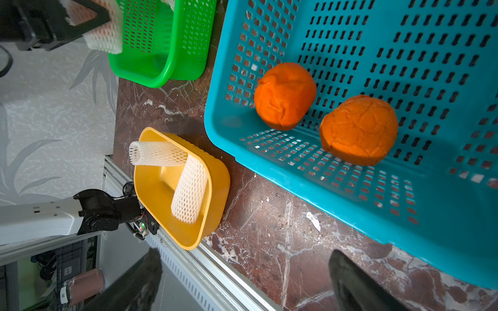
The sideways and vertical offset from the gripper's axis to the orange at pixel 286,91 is 45 mm to the right and 62 mm up.
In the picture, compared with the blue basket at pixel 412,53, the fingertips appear lower.
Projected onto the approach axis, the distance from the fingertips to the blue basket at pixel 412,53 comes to 147 mm.
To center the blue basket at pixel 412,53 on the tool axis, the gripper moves 175 mm to the right and 96 mm up.
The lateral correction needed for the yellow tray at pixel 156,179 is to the left.
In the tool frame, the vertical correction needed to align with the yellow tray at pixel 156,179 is 158 mm down.
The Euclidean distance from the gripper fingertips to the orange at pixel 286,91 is 156 mm.
